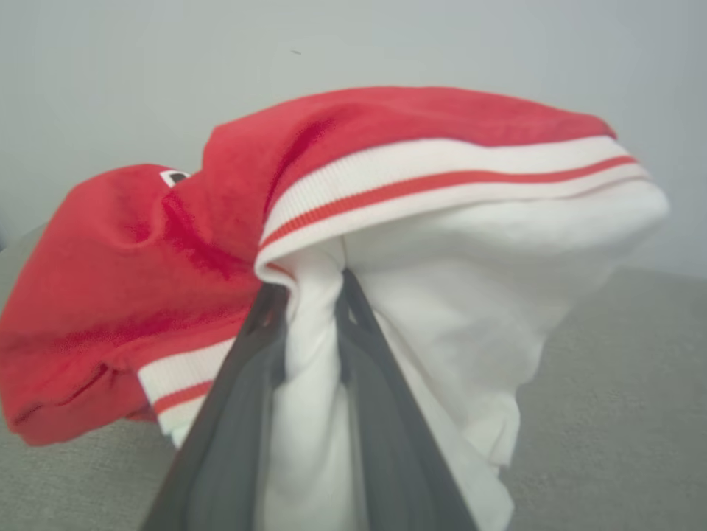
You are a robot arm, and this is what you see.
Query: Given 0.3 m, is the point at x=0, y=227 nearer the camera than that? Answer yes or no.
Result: no
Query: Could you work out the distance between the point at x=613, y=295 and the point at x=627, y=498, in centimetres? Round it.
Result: roughly 23 cm
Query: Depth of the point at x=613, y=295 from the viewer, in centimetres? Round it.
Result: roughly 40 cm
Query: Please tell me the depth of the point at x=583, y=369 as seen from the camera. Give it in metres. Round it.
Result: roughly 0.31 m
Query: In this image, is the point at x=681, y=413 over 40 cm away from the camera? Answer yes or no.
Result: no
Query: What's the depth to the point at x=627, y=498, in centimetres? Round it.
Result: roughly 23 cm
